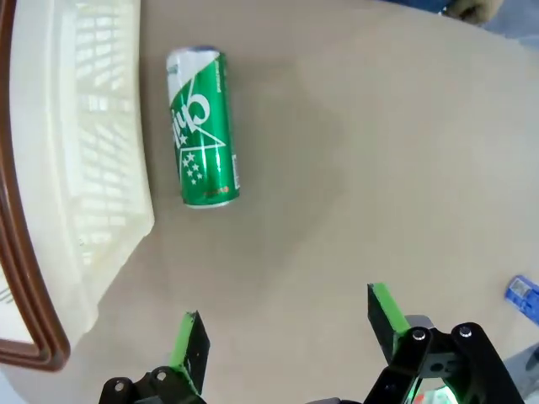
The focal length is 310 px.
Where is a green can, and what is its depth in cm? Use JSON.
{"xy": [202, 127], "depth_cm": 23.2}
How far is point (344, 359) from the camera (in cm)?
38.4
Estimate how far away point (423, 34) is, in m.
0.270
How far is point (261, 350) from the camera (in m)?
0.362
